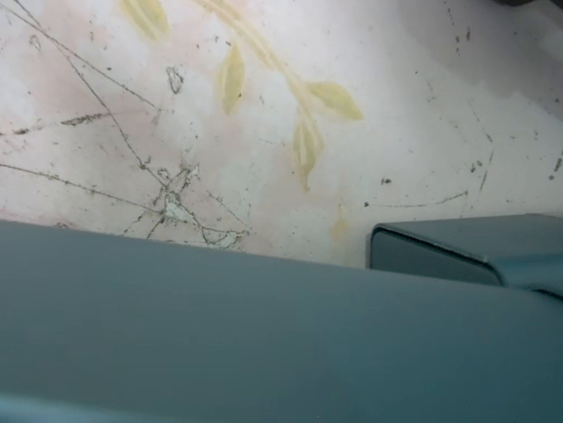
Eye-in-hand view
**Question:** How much distance separates the camera from the point at [108, 68] (cm)?
**Answer:** 13.8 cm

**Question:** Range to the point at [546, 49] (cm)?
**Answer:** 19.6 cm

**Question:** Is the point at [556, 20] nearer the camera than the point at [17, 134], or is it the reverse?
**Answer:** The point at [17, 134]

